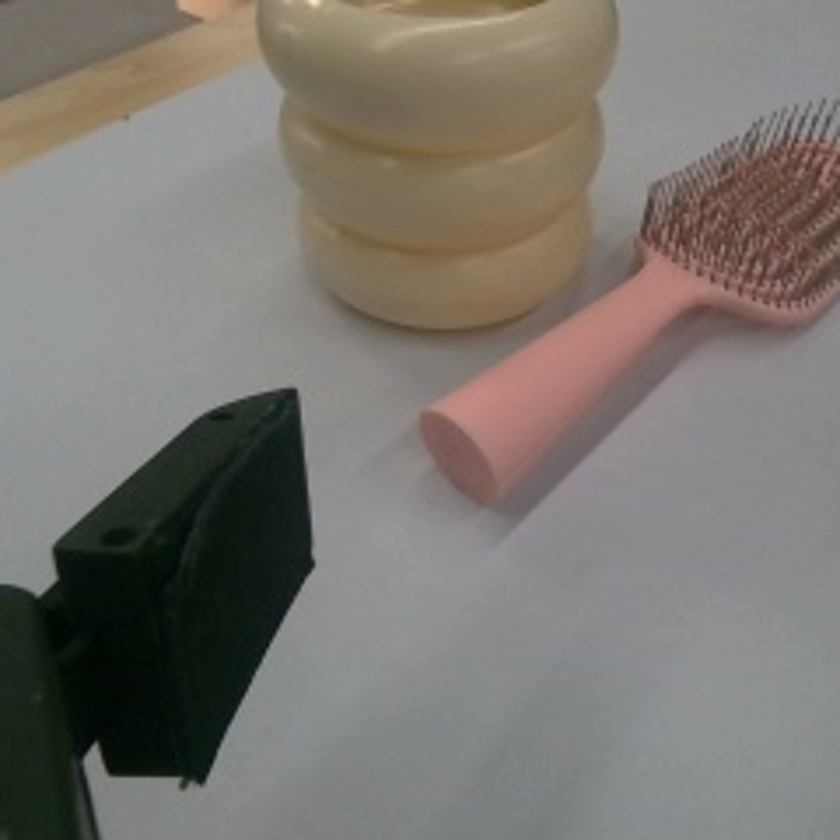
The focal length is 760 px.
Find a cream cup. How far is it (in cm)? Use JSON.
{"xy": [428, 75], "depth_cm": 18.7}
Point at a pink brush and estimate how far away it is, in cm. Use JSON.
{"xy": [764, 218], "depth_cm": 28.6}
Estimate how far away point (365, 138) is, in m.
0.203
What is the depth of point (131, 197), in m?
0.301
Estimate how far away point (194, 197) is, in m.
0.303
